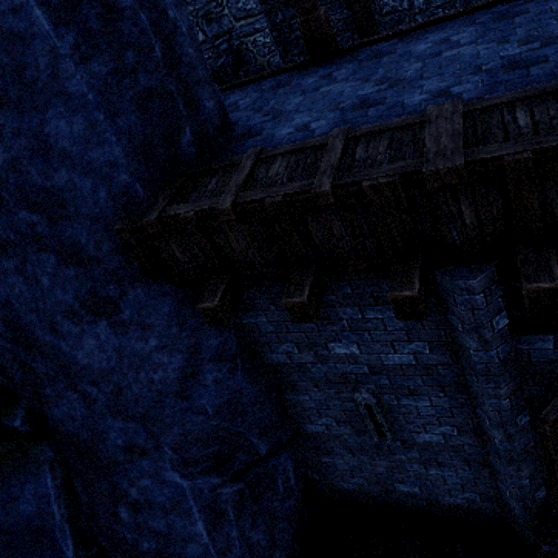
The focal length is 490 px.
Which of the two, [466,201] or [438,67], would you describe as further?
[438,67]

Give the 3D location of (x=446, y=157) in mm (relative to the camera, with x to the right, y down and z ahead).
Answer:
(1295, -978, 3953)

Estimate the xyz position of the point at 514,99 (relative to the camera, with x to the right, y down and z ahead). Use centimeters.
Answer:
(199, -157, 430)

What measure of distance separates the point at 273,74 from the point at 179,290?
3901 mm

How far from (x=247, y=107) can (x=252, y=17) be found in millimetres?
3148

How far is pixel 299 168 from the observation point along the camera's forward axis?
192 inches

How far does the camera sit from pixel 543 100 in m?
4.18

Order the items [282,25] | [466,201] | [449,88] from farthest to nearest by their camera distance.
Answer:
1. [282,25]
2. [449,88]
3. [466,201]

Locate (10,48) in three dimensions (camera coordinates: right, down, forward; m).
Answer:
(-3.07, -2.62, 5.00)

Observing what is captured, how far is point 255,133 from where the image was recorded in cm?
604

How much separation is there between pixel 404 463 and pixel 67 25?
7.03 meters

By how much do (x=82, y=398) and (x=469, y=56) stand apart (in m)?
6.19

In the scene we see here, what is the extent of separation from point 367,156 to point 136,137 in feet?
8.80

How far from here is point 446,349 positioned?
18.1 feet

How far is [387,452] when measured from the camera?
7266mm

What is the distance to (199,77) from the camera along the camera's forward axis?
5830mm

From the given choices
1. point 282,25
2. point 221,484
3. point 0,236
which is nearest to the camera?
point 0,236

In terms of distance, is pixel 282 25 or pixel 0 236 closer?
pixel 0 236

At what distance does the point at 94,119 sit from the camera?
17.3 feet

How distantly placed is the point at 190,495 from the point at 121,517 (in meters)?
1.03

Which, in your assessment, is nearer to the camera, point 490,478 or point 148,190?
point 148,190

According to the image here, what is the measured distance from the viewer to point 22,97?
17.1 feet

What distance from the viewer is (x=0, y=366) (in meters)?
6.65
